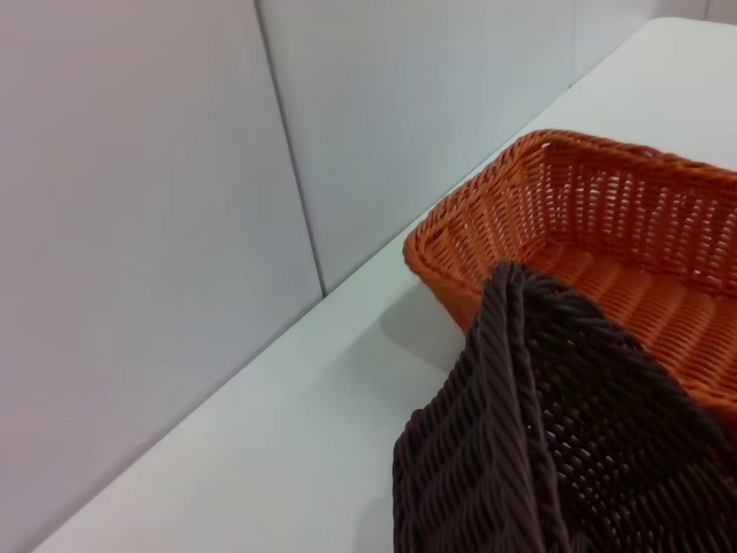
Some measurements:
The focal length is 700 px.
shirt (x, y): shirt not found
orange basket in frame: true
sensor-to-pixel 293,85 distance: 48.6 cm
Euclidean pixel 559,141–pixel 442,78: 11.8 cm
